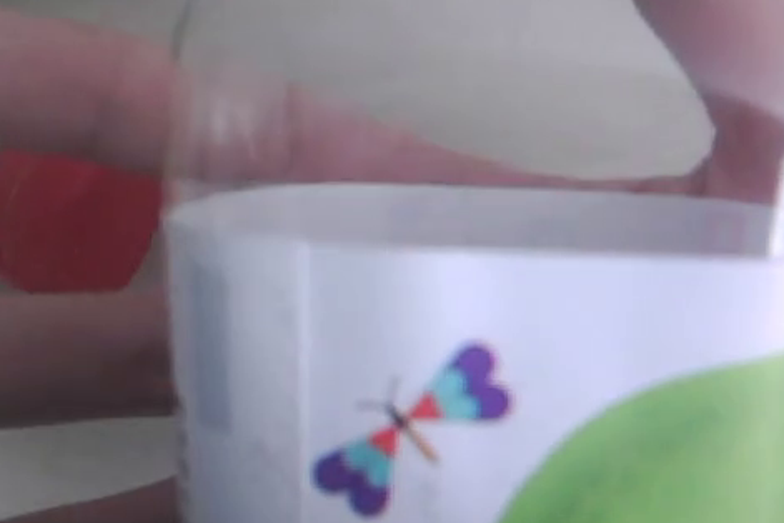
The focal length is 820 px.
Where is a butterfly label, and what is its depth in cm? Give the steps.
Position in the image: (463, 393)
Endpoints: (331, 492), (495, 364)
Size in pixels = √((495 - 331)² + (492 - 364)²) = 208 px
Actual size ≈ 1.5 cm
Distance from the camera = focal length · actual size / size in pixels = 820 · 1.5 / 208 = 5.9 cm
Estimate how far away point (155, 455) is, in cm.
21.5
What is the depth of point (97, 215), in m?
0.18
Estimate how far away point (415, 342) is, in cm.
5.5
